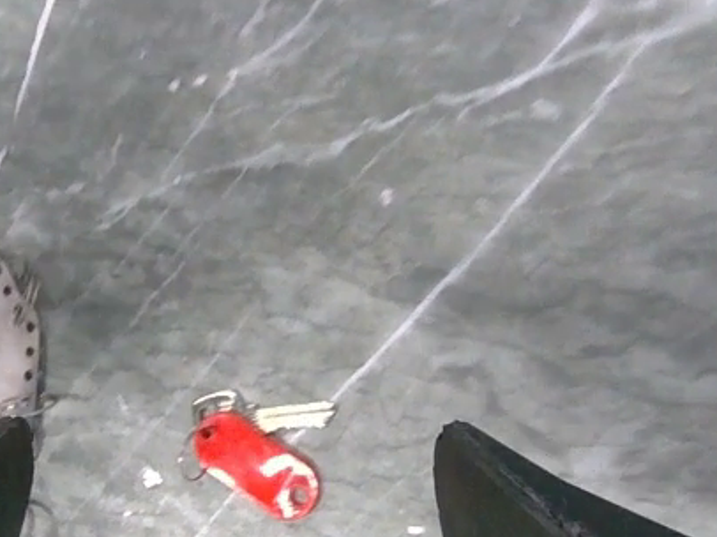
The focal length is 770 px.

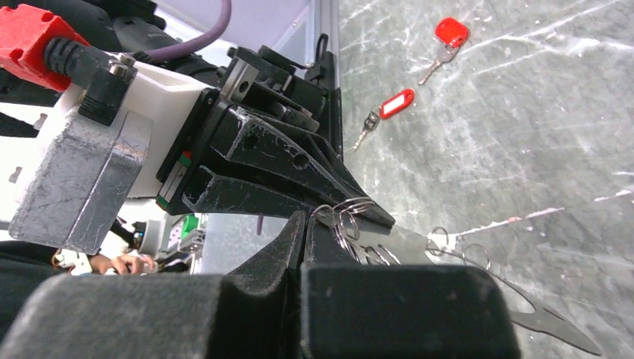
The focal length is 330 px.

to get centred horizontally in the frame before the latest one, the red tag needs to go right.
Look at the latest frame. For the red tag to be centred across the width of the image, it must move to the left.
